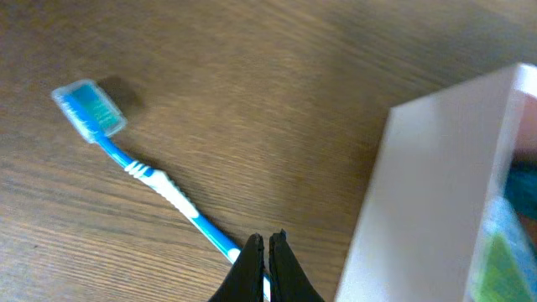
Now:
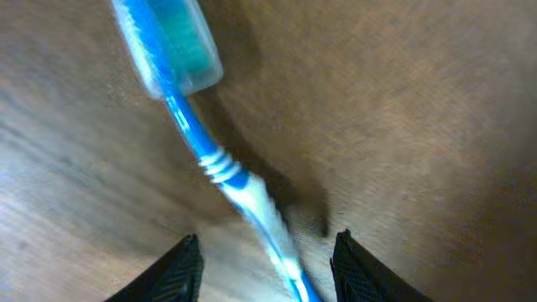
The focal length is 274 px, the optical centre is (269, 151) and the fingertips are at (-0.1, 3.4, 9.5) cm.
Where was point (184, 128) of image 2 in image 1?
[112, 155]
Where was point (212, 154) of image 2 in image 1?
[131, 164]
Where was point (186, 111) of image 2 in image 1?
[111, 146]
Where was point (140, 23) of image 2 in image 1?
[76, 108]
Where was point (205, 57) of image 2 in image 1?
[114, 116]
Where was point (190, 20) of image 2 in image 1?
[99, 100]
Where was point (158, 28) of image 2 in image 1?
[85, 108]
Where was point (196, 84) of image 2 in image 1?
[113, 130]
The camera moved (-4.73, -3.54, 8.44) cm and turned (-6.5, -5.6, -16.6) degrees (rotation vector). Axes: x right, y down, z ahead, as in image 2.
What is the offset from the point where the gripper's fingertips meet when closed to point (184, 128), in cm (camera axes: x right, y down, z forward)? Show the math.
In image 1: (112, 155)
Lens distortion: small
Corrected for the turn = (112, 155) rotated by (6.5, 5.6, 16.6) degrees = (153, 85)
Shift in y = 85 − 128 = -43 px
Pixels from centre = 85 − 151 = -66 px
Depth = (focal length × move down − pixels from centre × move ahead) / shift = (274 × (-3.54) − (-66) × 8.44) / (-43) = (-969.96 − (-557.04)) / (-43) = -412.92 / (-43) = 9.6 cm
Right of the camera = (x − centre x) × depth / focal length = (184 − 269) × 9.6 / 274 = -3.0 cm
Down from the camera = (y − centre y) × depth / focal length = (128 − 151) × 9.6 / 274 = -0.8 cm
Offset = (right, down, depth) − fingertips = (-3.0, -0.8, 9.6) − (-0.1, 3.4, 9.5) = (-2.9, -4.2, 0.1) cm
Would closing now pinch that exact spot? no
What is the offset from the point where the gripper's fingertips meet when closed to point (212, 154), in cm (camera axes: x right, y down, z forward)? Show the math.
In image 1: (131, 164)
Lens distortion: small
Corrected for the turn = (131, 164) rotated by (6.5, 5.6, 16.6) degrees = (168, 98)
Shift in y = 98 − 154 = -56 px
Pixels from centre = 98 − 151 = -53 px
Depth = (focal length × move down − pixels from centre × move ahead) / shift = (274 × (-3.54) − (-53) × 8.44) / (-56) = (-969.96 − (-447.32)) / (-56) = -522.64 / (-56) = 9.3 cm
Right of the camera = (x − centre x) × depth / focal length = (212 − 269) × 9.3 / 274 = -1.9 cm
Down from the camera = (y − centre y) × depth / focal length = (154 − 151) × 9.3 / 274 = 0.1 cm
Offset = (right, down, depth) − fingertips = (-1.9, 0.1, 9.3) − (-0.1, 3.4, 9.5) = (-1.8, -3.3, -0.2) cm
Would closing now pinch that exact spot? no
